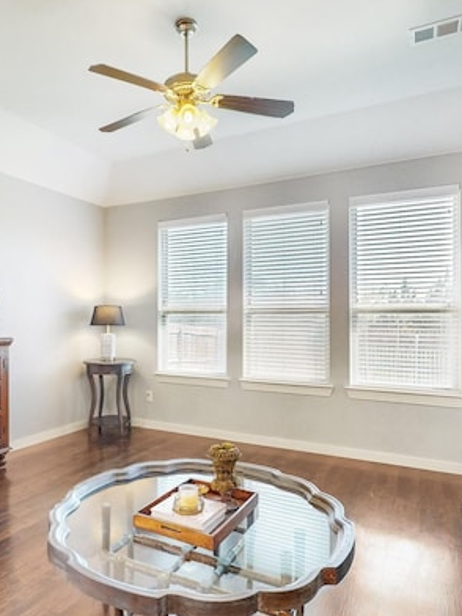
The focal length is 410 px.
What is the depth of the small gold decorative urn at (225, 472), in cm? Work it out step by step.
Edges: (224, 441), (225, 496)
Actual size ≈ 25.7 cm
Size in the image = √((225 − 224)² + (496 − 441)²) = 55 px
Distance = focal length × actual size / size in the image = 410 × 25.7 / 55 = 191.6 cm
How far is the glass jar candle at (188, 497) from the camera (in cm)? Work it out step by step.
Edges: (188, 483), (188, 515)
Actual size ≈ 13.7 cm
Size in the image = 515 − 483 = 32 px
Distance = focal length × actual size / size in the image = 410 × 13.7 / 32 = 175.5 cm
